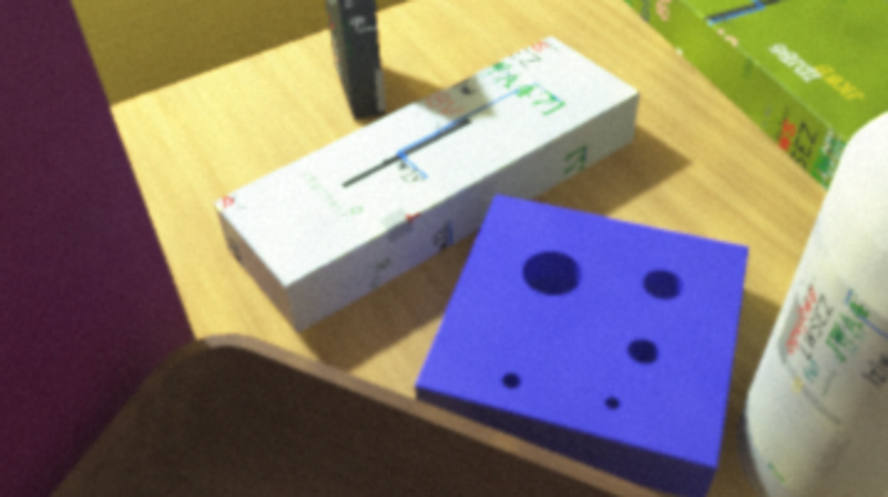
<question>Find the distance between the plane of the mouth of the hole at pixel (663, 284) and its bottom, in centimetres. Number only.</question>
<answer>0.7</answer>
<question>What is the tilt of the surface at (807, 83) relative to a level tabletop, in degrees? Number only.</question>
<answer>1</answer>
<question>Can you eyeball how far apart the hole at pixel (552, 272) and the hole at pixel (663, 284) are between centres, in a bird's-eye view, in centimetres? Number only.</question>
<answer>3.5</answer>
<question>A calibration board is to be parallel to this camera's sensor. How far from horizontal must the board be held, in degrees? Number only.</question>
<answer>43</answer>
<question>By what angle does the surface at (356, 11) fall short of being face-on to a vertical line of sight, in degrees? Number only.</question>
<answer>90</answer>
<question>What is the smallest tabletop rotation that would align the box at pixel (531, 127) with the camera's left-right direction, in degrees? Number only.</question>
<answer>37</answer>
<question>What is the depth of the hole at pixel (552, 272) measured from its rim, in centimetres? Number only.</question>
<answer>1.3</answer>
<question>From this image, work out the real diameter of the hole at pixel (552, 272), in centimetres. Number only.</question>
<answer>1.9</answer>
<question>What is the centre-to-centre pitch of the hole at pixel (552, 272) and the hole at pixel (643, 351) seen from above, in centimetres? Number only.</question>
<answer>4.0</answer>
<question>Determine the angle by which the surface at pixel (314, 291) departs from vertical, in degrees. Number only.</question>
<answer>0</answer>
